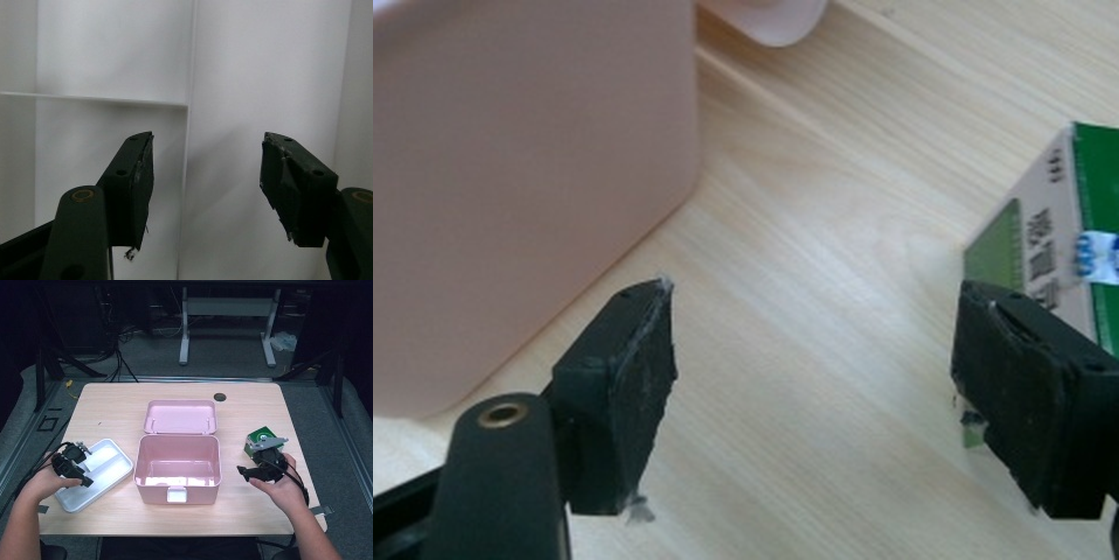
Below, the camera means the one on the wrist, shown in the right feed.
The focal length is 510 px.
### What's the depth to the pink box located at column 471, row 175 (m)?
~0.122 m

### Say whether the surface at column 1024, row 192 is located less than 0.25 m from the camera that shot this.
Yes

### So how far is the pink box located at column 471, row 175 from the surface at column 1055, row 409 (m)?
~0.127 m

